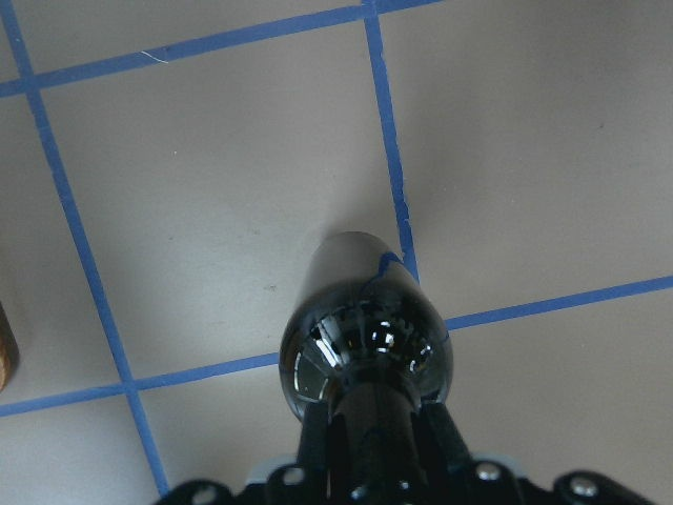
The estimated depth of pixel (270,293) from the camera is 37.8 cm.
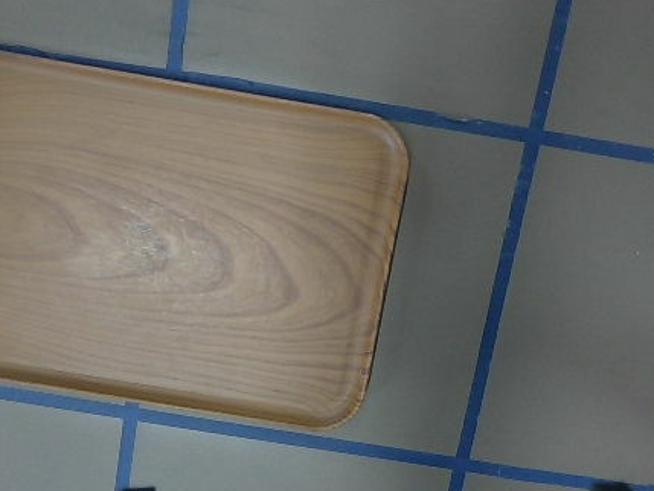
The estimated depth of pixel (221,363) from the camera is 50.1 cm.
